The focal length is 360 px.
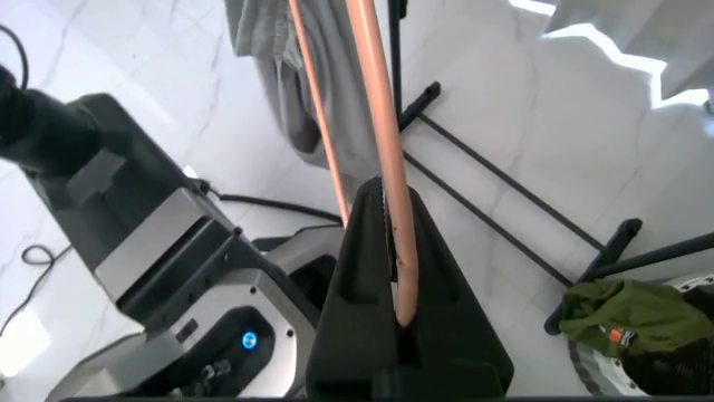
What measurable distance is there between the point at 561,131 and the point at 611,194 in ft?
0.793

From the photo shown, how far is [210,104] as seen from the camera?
4.352ft

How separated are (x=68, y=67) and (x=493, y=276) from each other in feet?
5.857

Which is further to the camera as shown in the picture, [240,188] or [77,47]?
[77,47]

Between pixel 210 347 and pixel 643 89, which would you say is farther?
pixel 643 89

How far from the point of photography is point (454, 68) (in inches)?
49.64

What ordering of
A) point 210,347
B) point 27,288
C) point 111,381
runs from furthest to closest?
point 27,288
point 210,347
point 111,381

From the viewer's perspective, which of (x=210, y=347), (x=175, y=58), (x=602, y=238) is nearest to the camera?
(x=210, y=347)

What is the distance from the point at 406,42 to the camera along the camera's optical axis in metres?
1.322

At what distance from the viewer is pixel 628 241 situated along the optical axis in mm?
971

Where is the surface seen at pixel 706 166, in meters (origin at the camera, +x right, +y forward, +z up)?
(1.031, 1.037, 0.097)

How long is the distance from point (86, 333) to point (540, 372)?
133.4 cm

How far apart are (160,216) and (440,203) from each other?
847 millimetres

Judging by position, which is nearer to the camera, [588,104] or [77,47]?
[588,104]

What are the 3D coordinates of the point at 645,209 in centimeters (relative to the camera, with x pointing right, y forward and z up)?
(83.9, 102.3, -2.6)

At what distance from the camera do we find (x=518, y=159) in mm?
1122

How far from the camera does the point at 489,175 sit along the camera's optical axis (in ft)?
3.655

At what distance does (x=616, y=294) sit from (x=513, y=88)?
2.798 feet

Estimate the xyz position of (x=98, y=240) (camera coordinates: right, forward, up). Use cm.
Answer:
(-29.7, 41.7, -4.7)

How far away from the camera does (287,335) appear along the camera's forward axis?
0.361 m

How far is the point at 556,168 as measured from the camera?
43.21 inches

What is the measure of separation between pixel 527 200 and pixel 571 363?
451mm

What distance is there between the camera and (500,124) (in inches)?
46.03
